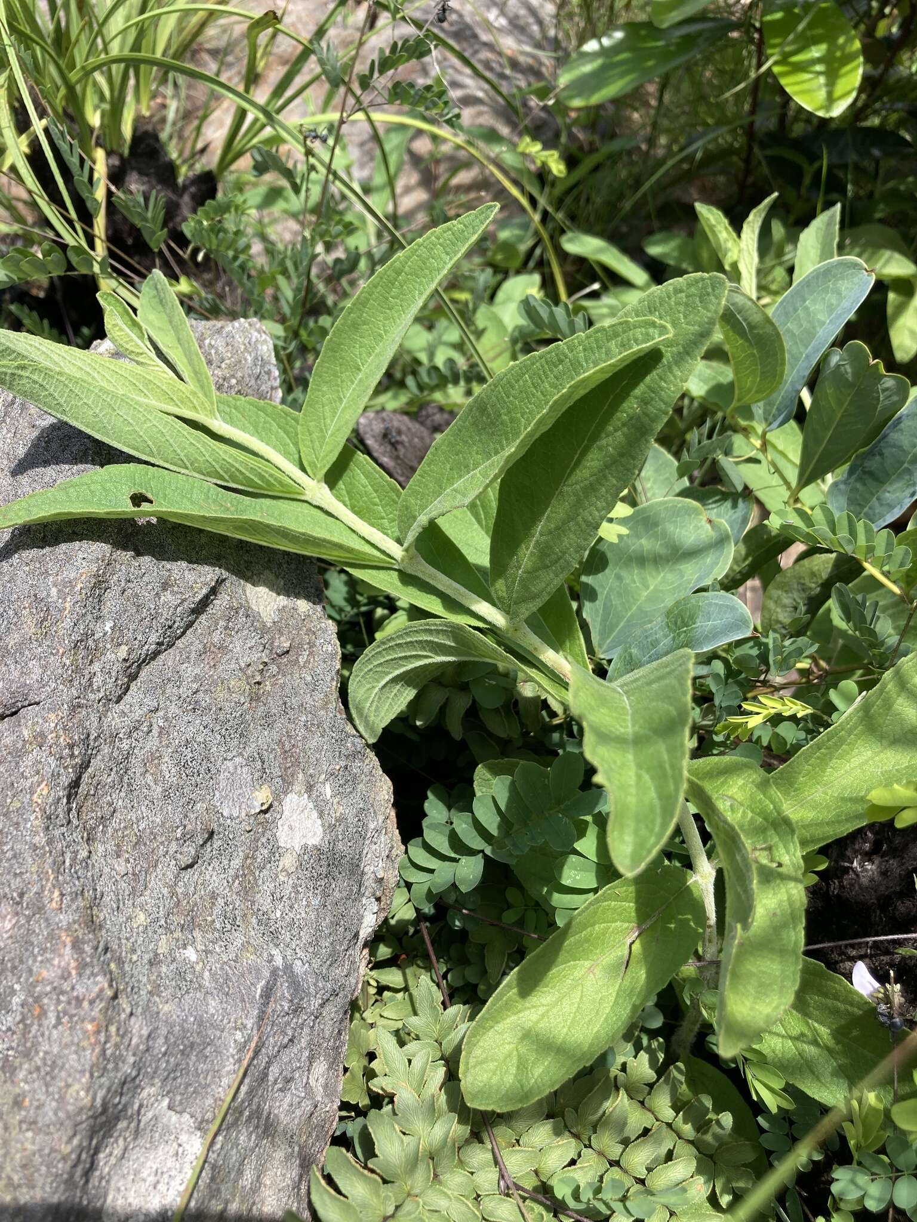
Judging from the image, how far is the plant stem near (394, 548) from the elongated lance-shaped leaf near (594, 451)?
=> 73 mm.
The elongated lance-shaped leaf near (594, 451): less than 160 mm from camera?
=> No.
How far is it from the point at (461, 598) over to the leaf with prominent veins near (516, 416)?
=> 60 mm.
